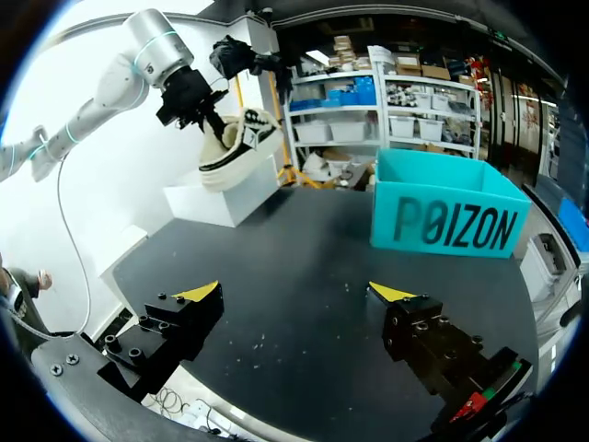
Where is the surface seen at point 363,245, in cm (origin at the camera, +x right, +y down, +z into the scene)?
(15.1, 6.0, 41.9)

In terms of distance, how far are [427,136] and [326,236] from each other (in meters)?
2.020

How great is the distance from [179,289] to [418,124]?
244.5 centimetres

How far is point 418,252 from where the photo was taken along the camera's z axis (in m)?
0.360

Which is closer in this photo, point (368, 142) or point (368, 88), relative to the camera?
point (368, 88)

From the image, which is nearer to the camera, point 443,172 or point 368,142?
point 443,172

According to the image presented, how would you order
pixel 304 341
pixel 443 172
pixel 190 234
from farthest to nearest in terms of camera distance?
pixel 190 234 → pixel 443 172 → pixel 304 341

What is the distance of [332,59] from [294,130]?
116.0 cm

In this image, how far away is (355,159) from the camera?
93.81 inches

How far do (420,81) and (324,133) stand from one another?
1.358 m

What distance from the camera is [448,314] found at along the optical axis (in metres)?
0.223

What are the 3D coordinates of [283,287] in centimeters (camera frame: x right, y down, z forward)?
(-2.3, 13.1, 35.5)

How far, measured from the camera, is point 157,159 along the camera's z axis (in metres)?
1.300

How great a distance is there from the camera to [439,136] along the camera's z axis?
5.126ft

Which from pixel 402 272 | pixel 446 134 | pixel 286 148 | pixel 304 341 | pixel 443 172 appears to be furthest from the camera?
pixel 286 148

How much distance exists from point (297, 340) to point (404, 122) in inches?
88.13

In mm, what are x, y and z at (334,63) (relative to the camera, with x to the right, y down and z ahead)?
(491, -1983, 1879)

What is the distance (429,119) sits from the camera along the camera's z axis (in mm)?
1532

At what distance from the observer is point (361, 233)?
1.493ft

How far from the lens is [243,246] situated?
48.4 centimetres

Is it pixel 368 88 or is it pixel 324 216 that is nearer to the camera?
pixel 324 216

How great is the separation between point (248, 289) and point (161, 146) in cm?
161.2

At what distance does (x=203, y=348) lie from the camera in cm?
24.8
